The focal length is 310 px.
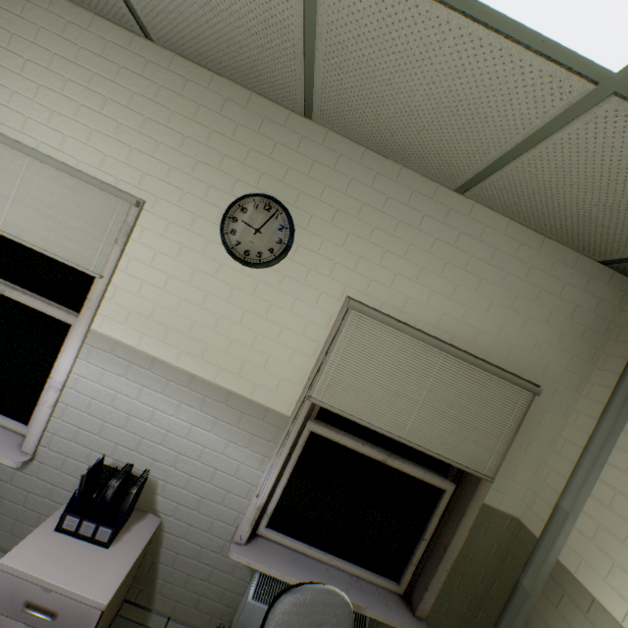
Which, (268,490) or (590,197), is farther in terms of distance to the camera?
(268,490)

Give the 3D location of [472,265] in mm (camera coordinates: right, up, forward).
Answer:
(991, 304, 1964)

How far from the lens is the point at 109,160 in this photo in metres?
1.87

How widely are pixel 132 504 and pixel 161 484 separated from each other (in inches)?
8.2

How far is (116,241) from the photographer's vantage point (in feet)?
6.15

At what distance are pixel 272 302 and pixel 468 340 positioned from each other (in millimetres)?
1260

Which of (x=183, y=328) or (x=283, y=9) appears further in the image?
(x=183, y=328)

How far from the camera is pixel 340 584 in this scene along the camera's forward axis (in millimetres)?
2031

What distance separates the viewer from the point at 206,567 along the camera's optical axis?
2012mm

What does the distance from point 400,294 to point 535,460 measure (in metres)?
1.40

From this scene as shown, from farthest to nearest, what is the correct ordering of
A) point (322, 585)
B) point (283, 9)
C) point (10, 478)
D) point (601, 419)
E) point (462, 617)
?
point (462, 617), point (10, 478), point (601, 419), point (322, 585), point (283, 9)

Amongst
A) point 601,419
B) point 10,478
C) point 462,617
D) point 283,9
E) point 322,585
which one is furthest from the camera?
point 462,617

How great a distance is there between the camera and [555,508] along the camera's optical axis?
1812mm

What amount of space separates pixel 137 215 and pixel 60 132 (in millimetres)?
659

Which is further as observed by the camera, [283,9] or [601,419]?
[601,419]

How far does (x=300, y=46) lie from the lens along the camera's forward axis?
135 cm

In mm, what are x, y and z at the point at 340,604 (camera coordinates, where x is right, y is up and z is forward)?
(114, -1277, 1378)

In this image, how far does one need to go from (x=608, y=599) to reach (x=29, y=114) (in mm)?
3961

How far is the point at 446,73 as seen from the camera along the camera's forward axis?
45.5 inches

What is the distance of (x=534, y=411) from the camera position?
2.02 metres

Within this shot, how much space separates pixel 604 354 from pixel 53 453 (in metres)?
3.51

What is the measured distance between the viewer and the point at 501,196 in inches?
68.6

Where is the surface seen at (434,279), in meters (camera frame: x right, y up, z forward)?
(0.75, 0.22, 1.96)
